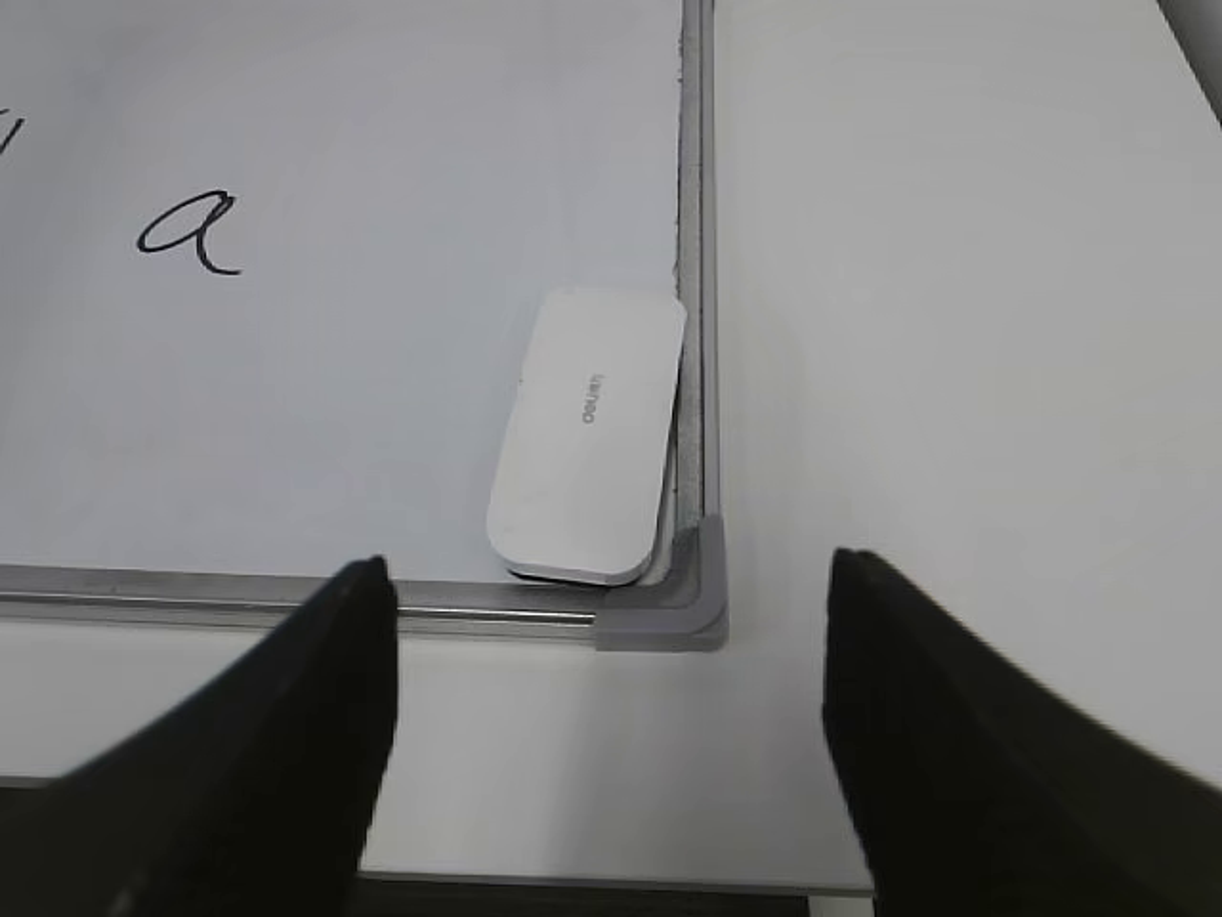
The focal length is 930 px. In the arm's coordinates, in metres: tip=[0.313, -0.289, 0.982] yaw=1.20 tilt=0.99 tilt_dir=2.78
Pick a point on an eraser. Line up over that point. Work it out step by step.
Eraser: at (587, 432)
Spot straight below the gripper: (605, 857)
Offset right in the picture: about -0.006 m
Offset up in the picture: about 0.148 m
Picture right, in the arm's axes = (cos(yaw), sin(yaw)) = (cos(1.20), sin(1.20)) = (0.362, 0.932)
Picture up, in the arm's axes = (-sin(yaw), cos(yaw)) = (-0.932, 0.362)
Move = offset right * picture right + offset up * picture up = -0.006 * (0.362, 0.932) + 0.148 * (-0.932, 0.362) = (-0.140, 0.048) m
Target = tip + move = (0.313, -0.289) + (-0.140, 0.048) = (0.173, -0.241) m
Length of the move = sqrt((-0.140)^2 + 0.048^2) = 0.148 m
Already lined up (within 0.02 m)? 0.148 >= 0.02, so no
